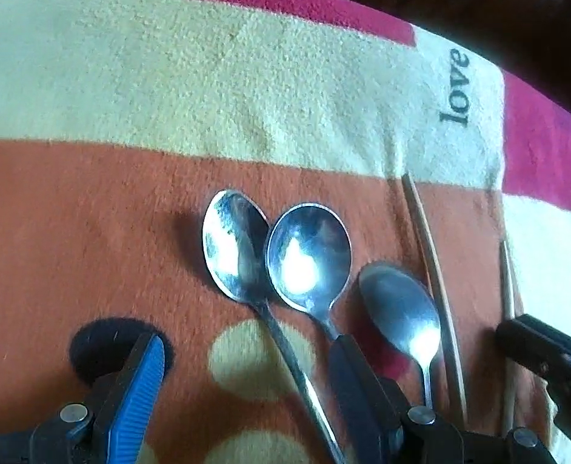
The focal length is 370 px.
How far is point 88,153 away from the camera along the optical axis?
144 millimetres

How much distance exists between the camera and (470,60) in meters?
0.213

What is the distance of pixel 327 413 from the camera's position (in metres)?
0.127

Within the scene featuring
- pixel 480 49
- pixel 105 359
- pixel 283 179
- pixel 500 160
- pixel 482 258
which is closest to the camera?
pixel 105 359

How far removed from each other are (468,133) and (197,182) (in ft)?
0.564

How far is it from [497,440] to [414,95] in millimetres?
184

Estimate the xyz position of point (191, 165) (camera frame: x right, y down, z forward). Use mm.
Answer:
(-41, -30, 159)

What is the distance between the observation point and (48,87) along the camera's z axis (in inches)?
5.47

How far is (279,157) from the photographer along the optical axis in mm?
176

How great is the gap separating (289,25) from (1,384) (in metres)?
0.205

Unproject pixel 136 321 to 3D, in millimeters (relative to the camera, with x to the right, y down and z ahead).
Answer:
(-52, 31, 121)

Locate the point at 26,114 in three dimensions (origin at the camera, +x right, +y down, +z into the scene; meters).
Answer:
(-0.117, -0.057, 0.136)

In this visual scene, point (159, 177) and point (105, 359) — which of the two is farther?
point (159, 177)

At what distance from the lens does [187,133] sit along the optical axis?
162mm

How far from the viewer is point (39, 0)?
0.130 m

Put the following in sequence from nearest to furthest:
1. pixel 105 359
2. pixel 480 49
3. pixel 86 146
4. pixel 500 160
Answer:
pixel 105 359, pixel 86 146, pixel 500 160, pixel 480 49

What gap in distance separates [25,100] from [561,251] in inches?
14.25

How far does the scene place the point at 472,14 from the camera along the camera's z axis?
554 mm

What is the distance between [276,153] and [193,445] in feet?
0.429

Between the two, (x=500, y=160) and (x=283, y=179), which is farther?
(x=500, y=160)

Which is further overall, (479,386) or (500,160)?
(500,160)

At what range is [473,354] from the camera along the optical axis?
164 mm

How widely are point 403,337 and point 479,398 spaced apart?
61 millimetres
